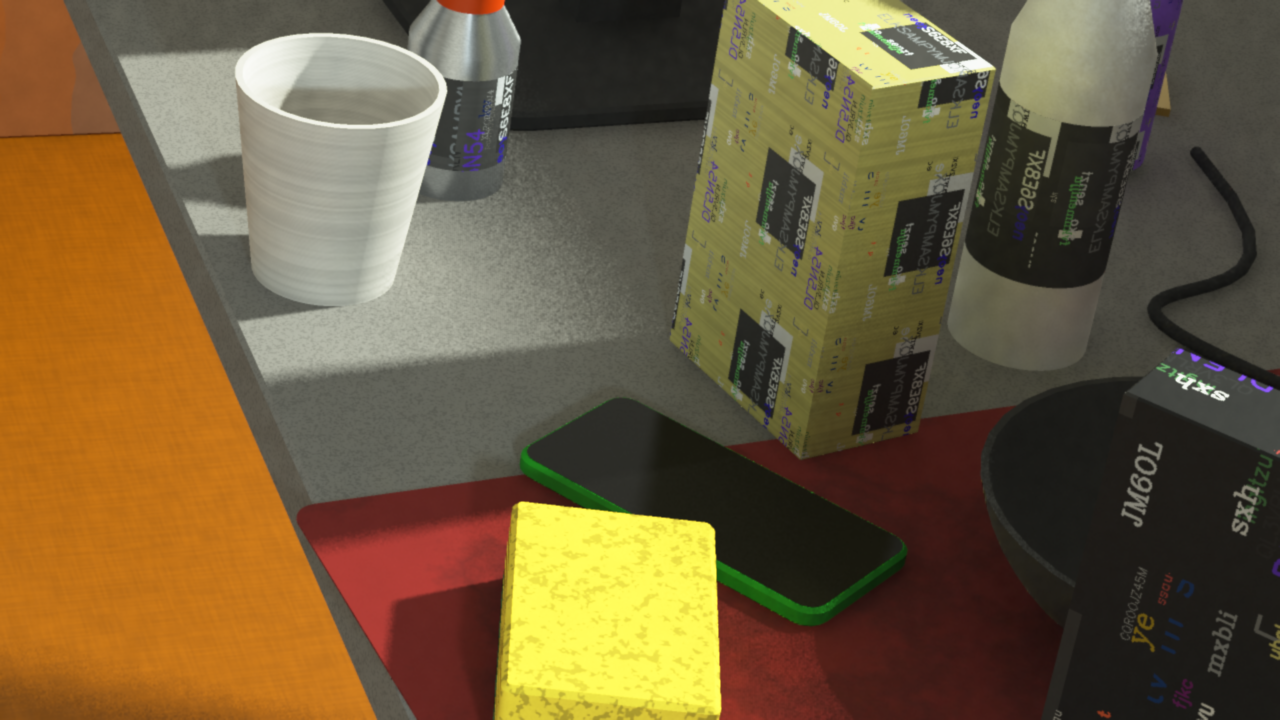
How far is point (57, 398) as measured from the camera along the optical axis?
272.4cm

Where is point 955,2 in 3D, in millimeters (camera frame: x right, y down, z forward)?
(165, -187, 1610)

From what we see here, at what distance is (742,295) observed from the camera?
121.4 centimetres

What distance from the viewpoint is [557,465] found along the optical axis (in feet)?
3.803

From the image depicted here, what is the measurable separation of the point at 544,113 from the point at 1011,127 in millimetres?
257

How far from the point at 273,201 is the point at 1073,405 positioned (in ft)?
1.073

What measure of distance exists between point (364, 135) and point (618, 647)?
0.277m

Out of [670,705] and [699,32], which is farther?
[699,32]

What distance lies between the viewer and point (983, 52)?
156.0 centimetres

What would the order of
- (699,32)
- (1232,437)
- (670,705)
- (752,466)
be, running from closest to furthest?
(1232,437) → (670,705) → (752,466) → (699,32)

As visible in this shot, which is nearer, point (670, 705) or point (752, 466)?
point (670, 705)

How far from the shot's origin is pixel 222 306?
4.100 ft

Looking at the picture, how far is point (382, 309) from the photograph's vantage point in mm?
1259

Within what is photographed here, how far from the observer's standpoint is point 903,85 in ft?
3.694

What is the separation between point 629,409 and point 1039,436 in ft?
0.524

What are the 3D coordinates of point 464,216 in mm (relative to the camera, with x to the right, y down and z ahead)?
(-76, -62, 1337)

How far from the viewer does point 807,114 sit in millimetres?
1155
